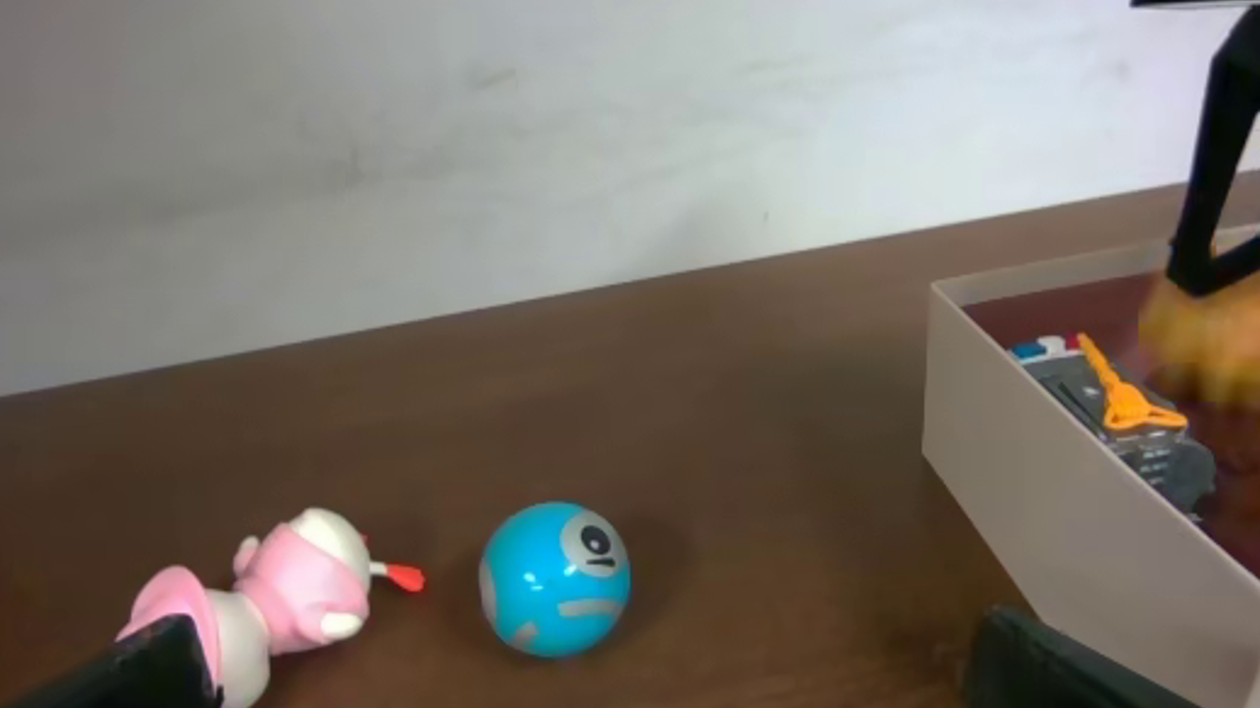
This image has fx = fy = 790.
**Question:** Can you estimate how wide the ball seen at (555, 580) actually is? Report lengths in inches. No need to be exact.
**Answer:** 2 in

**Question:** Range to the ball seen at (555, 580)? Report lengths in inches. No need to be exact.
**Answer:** 11 in

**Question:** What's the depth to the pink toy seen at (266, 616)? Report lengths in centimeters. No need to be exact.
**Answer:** 32 cm

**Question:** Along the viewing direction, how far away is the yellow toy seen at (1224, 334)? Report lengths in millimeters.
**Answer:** 301 mm

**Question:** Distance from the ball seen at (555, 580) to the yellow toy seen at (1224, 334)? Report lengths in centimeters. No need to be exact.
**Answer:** 27 cm

